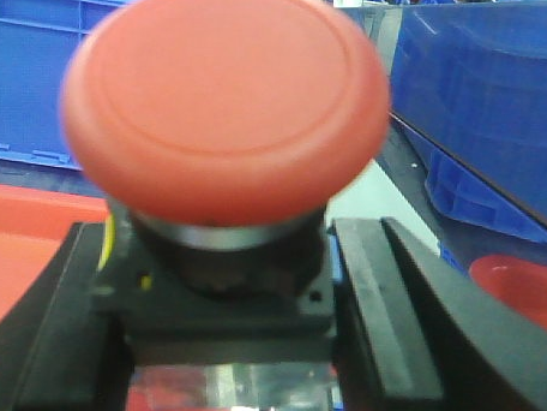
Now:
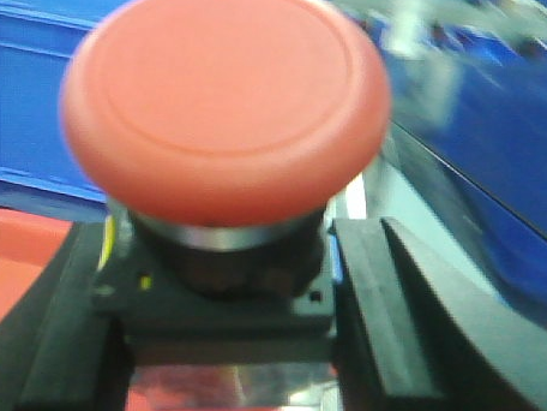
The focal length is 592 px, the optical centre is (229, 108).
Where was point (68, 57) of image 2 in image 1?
[9, 22]
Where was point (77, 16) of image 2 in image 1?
out of view
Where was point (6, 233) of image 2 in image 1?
out of view
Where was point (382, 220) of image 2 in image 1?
on the gripper
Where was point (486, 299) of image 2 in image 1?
on the gripper
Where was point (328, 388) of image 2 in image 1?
moved
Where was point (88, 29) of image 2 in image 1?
out of view
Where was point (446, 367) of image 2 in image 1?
on the gripper
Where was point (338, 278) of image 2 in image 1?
on the gripper
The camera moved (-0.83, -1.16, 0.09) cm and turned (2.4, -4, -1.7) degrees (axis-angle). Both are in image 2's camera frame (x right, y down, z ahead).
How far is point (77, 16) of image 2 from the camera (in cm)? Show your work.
Same point in image 1: out of view, so can't triangulate
Depth by eye ~ 49.8 cm
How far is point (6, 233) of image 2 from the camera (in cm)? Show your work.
Same point in image 1: out of view, so can't triangulate
Depth by eye ~ 44.5 cm
